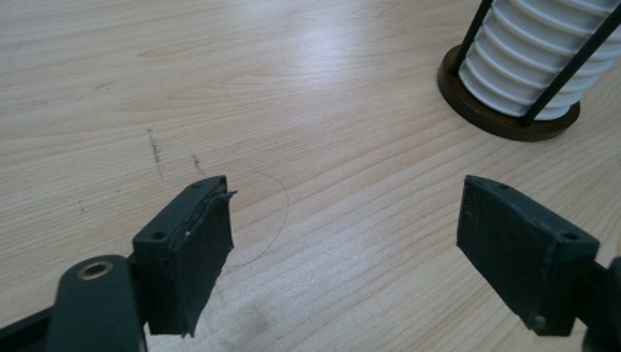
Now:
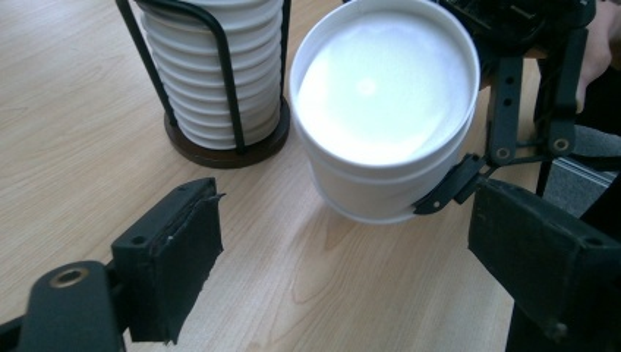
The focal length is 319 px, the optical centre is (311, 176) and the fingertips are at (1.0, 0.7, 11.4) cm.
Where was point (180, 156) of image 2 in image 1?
[449, 106]
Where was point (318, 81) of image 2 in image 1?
out of view
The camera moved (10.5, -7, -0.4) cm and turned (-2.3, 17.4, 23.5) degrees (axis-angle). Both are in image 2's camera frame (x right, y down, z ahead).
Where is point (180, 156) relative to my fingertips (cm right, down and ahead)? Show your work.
Same point in image 1: (449, 106)
Lens distortion: small
Without the rotation = (449, 106) rotated by (2.3, -17.4, -23.5) degrees = (309, 70)
Parallax in x = 309 - 180 = 129 px
Pixels from centre = 309 - 311 = -2 px
Depth = (focal length * move right - pixels from centre * move ahead) / parallax = (319 * 10.5 - (-2) * (-0.4)) / 129 = (3349.5 - 0.8) / 129 = 3348.7 / 129 = 26.0 cm
Right of the camera = (x - centre x) * depth / focal length = (180 - 311) * 26.0 / 319 = -10.7 cm
Down from the camera = (y - centre y) * depth / focal length = (156 - 176) * 26.0 / 319 = -1.6 cm
From the fingertips = (right, down, depth) - fingertips = (-10.7, -1.6, 26.0) - (1.0, 0.7, 11.4) = (-11.7, -2.3, 14.6) cm
Between the fingers? no
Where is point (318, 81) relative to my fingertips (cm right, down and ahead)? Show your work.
Same point in image 1: out of view, so can't triangulate
Depth ≈ 12.9 cm
Right of the camera = (x - centre x) * depth / focal length = (318 - 311) * 12.9 / 319 = 0.3 cm
Down from the camera = (y - centre y) * depth / focal length = (81 - 176) * 12.9 / 319 = -3.8 cm
From the fingertips = (right, down, depth) - fingertips = (0.3, -3.8, 12.9) - (1.0, 0.7, 11.4) = (-0.7, -4.5, 1.5) cm
Between the fingers? no
